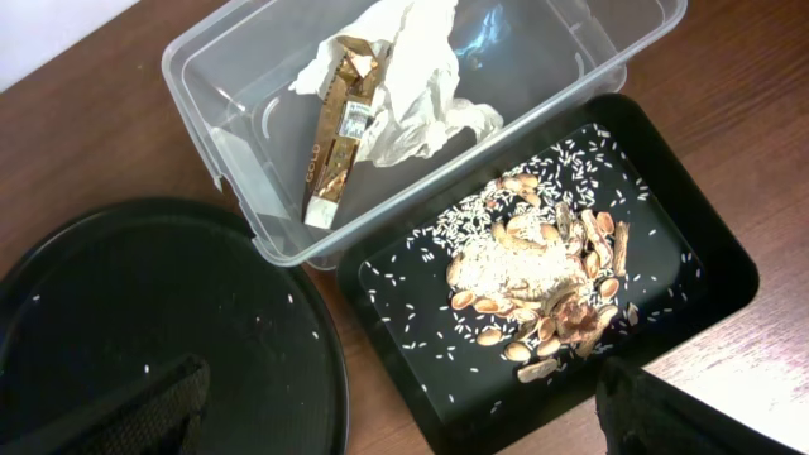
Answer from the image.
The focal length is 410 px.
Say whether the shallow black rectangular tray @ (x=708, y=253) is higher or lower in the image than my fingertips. higher
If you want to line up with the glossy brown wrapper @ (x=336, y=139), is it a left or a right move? left
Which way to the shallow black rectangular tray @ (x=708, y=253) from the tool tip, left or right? right
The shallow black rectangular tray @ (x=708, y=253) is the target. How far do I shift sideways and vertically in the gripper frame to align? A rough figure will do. right: 239 mm, down: 80 mm
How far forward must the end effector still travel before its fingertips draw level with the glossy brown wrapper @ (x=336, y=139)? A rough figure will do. 270 mm
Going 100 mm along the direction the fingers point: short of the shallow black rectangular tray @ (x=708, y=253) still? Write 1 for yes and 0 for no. 1
